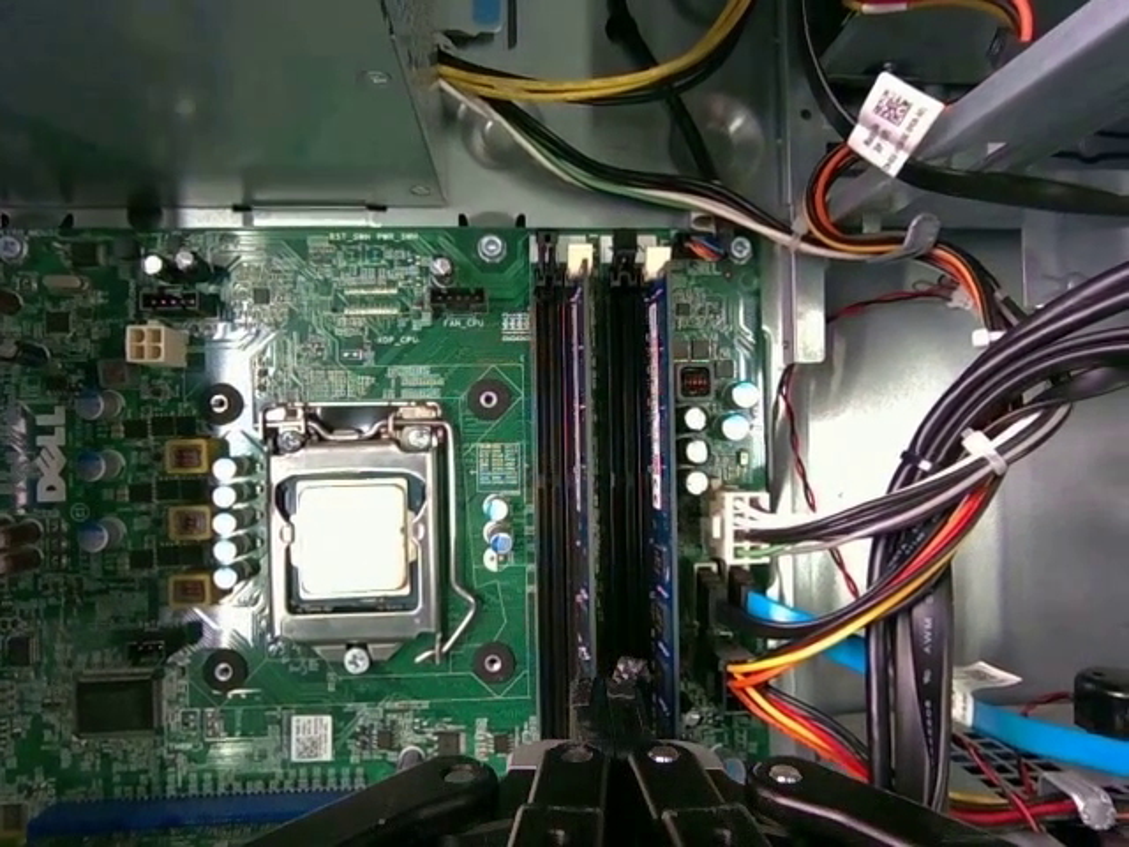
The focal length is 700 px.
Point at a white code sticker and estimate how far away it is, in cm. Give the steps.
Location: (900, 113)
Endpoints: (862, 108), (919, 140)
Apparent span = √((919 − 862)² + (140 − 108)²) = 65 px
Physical span ≈ 1.3 cm
Depth = focal length × physical span / apparent span = 700 × 1.3 / 65 = 14.0 cm
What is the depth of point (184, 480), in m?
0.194
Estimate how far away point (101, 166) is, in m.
0.174
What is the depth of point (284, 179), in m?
0.186
